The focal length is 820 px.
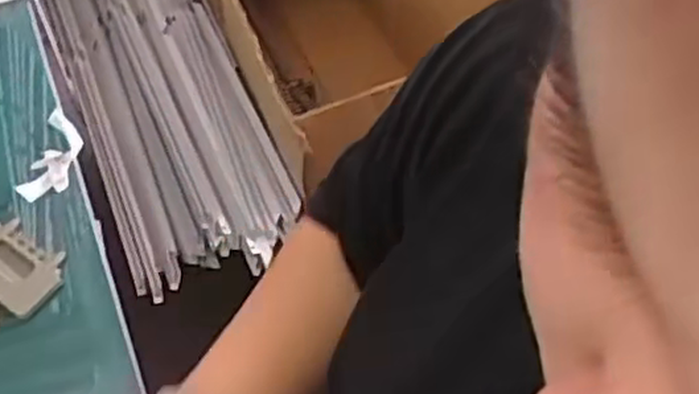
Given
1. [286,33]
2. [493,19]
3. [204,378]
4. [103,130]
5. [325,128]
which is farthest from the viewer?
[286,33]

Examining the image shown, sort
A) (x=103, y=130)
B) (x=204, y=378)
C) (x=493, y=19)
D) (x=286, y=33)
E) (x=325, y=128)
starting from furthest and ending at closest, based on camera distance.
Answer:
(x=286, y=33) → (x=103, y=130) → (x=325, y=128) → (x=204, y=378) → (x=493, y=19)

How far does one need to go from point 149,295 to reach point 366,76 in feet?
2.259

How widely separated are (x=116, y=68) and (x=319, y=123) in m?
0.313

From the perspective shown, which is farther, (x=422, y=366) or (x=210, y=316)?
(x=210, y=316)

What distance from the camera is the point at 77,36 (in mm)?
967

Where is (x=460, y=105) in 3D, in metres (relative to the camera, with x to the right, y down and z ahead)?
(0.043, -0.035, 0.320)

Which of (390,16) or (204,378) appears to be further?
(390,16)

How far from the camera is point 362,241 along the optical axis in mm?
516

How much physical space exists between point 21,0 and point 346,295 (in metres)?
0.500

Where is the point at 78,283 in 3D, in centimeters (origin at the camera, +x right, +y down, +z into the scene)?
(-30.3, 9.7, 90.5)

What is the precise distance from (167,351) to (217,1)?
44.0 centimetres

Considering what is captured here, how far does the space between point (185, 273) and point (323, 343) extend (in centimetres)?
37.0

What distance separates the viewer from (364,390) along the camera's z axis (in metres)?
0.345

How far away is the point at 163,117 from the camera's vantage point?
2.941 ft

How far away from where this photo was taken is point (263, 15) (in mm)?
1217

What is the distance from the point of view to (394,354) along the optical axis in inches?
12.92

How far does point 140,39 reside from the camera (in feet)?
3.083

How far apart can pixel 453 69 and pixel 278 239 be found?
1.673 feet

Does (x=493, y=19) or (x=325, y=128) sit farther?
(x=325, y=128)

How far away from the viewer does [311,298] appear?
471 millimetres

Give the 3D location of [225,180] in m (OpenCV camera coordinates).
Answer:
(-0.131, -0.017, 0.859)

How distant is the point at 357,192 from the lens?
0.510 metres
